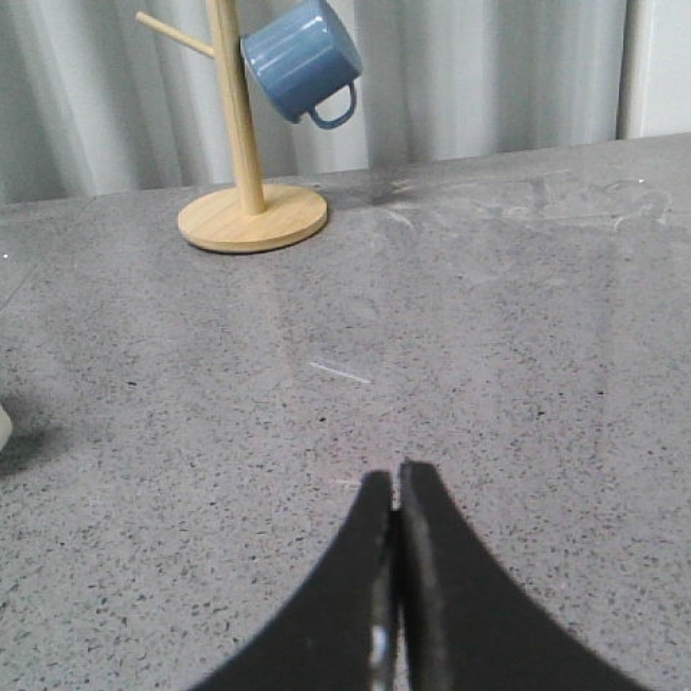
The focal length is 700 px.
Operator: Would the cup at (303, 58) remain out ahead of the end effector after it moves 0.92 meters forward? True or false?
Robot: false
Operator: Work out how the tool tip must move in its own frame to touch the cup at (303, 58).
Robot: left 0.065 meters, then up 0.075 meters, then forward 0.439 meters
